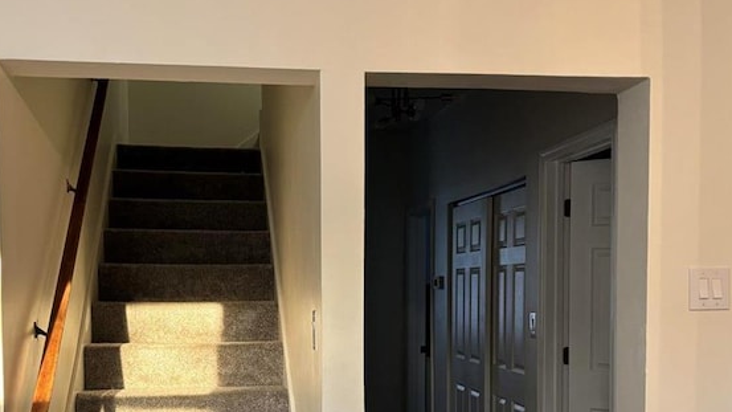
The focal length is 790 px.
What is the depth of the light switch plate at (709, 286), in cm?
238.1
